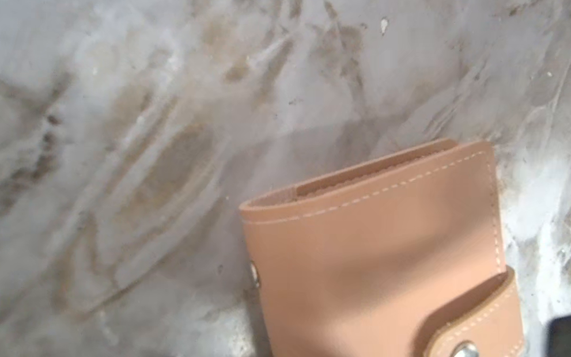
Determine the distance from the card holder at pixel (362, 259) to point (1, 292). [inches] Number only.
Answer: 3.0
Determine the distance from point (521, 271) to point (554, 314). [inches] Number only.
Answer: 1.1
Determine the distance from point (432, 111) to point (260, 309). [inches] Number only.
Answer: 3.1
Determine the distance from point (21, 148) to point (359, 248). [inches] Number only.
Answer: 2.9
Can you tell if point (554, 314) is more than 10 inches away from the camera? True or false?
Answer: False
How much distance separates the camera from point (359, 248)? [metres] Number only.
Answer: 0.087
